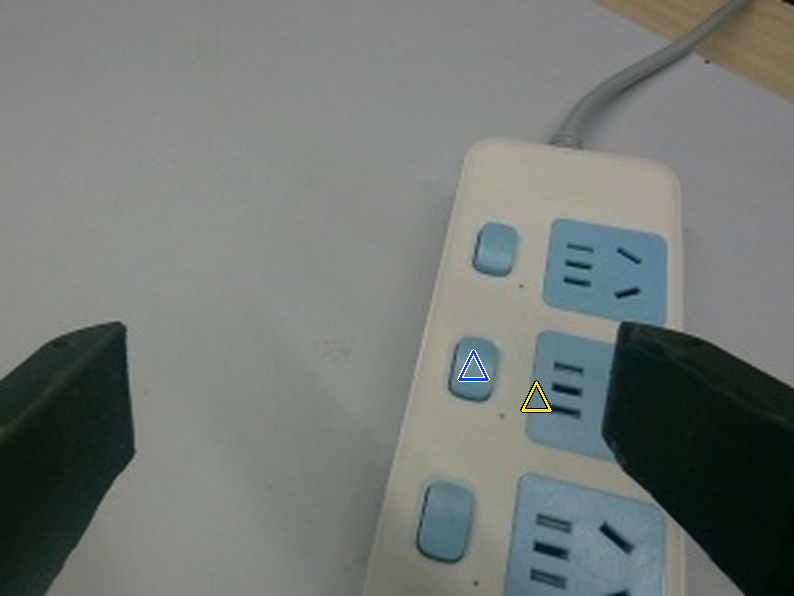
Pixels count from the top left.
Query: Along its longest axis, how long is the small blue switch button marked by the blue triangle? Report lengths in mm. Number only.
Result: 17
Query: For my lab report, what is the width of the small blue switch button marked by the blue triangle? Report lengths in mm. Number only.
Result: 11
